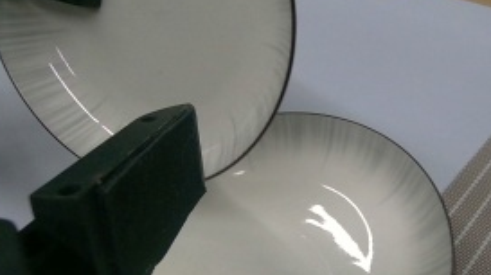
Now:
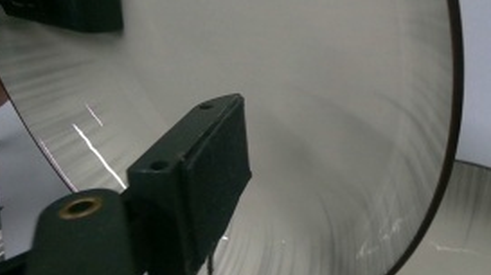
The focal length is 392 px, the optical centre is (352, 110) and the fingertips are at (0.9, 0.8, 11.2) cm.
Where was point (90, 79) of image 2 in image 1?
[65, 46]
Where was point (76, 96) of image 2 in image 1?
[47, 54]
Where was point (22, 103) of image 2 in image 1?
[6, 54]
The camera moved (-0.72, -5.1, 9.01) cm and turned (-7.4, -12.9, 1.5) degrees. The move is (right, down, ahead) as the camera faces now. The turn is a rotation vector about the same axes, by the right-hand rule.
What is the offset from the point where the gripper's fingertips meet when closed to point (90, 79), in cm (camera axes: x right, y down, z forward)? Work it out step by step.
Same point in image 1: (65, 46)
Lens distortion: small
With the camera's turn undone = (65, 46) rotated by (7.4, 12.9, -1.5) degrees = (176, 10)
Disparity in x = 176 - 90 = 86 px
Pixels from centre = 176 - 352 = -176 px
Depth = (focal length · move right - pixels from centre · move ahead) / disparity = (392 · (-0.72) - (-176) · 9.01) / 86 = (-282.24 - (-1585.76)) / 86 = 1303.52 / 86 = 15.2 cm
Right of the camera = (x - centre x) · depth / focal length = (90 - 352) · 15.2 / 392 = -10.2 cm
Down from the camera = (y - centre y) · depth / focal length = (79 - 110) · 15.2 / 392 = -1.2 cm
From the fingertips = (right, down, depth) - fingertips = (-10.2, -1.2, 15.2) - (0.9, 0.8, 11.2) = (-11.1, -2.0, 4.0) cm
Would the fingertips close on that exact spot? no
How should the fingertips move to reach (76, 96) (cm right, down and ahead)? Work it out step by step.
Same point in image 1: (47, 54)
Lens distortion: small
With the camera's turn undone = (47, 54) rotated by (7.4, 12.9, -1.5) degrees = (162, 18)
Disparity in x = 162 - 76 = 86 px
Pixels from centre = 162 - 352 = -190 px
Depth = (focal length · move right - pixels from centre · move ahead) / disparity = (392 · (-0.72) - (-190) · 9.01) / 86 = (-282.24 - (-1711.9)) / 86 = 1429.66 / 86 = 16.6 cm
Right of the camera = (x - centre x) · depth / focal length = (76 - 352) · 16.6 / 392 = -11.7 cm
Down from the camera = (y - centre y) · depth / focal length = (96 - 110) · 16.6 / 392 = -0.6 cm
From the fingertips = (right, down, depth) - fingertips = (-11.7, -0.6, 16.6) - (0.9, 0.8, 11.2) = (-12.6, -1.4, 5.4) cm
Would the fingertips close on that exact spot? no
